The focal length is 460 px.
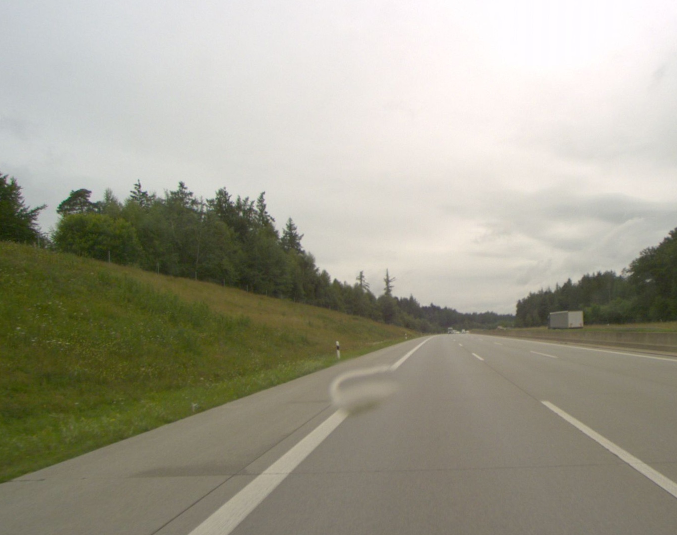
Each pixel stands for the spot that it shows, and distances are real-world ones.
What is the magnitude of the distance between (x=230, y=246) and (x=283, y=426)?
231ft

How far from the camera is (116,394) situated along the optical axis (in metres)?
13.6

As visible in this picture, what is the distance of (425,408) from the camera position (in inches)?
352

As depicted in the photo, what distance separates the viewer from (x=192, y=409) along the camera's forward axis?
409 inches

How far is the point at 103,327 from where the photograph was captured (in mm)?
20165

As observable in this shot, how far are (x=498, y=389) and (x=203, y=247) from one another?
5999 cm

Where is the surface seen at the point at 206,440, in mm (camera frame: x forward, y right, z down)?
(7600, -2032, 2799)

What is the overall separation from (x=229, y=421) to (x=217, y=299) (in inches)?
1287

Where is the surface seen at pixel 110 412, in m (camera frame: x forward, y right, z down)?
(12.06, -5.34, 3.60)

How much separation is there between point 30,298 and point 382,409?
1678cm

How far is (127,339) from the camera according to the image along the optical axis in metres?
19.2

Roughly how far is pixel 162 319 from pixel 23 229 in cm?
4952

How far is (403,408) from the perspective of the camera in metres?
9.17

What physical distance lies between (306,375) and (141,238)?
44.3m

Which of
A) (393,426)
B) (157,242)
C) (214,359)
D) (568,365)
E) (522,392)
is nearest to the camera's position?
(393,426)

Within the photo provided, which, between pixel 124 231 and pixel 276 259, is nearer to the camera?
pixel 124 231

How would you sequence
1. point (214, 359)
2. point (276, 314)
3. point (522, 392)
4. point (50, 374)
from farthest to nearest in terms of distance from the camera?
point (276, 314)
point (214, 359)
point (50, 374)
point (522, 392)

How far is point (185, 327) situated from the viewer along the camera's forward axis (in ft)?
82.9

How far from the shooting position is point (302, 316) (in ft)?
179

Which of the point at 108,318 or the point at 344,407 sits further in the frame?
the point at 108,318

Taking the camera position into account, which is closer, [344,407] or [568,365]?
[344,407]

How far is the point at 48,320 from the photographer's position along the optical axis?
1865 centimetres

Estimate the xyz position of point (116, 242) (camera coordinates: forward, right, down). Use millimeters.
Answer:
(47294, -19183, -1743)
